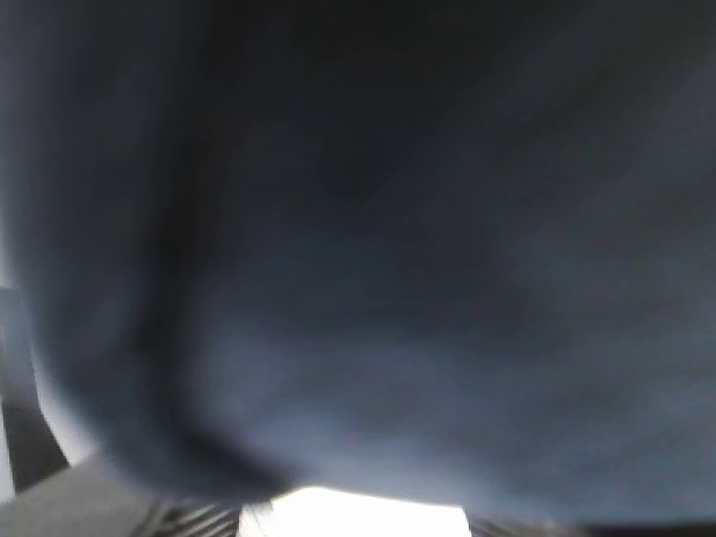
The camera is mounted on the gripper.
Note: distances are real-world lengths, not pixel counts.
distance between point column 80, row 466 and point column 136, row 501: 1.2 cm.
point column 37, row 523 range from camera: 5.9 cm.
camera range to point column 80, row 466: 7.1 cm.
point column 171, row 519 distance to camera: 6.5 cm.
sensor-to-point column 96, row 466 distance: 7.1 cm.
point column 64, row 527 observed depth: 5.8 cm.
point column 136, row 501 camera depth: 6.4 cm.
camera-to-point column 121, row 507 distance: 6.2 cm.
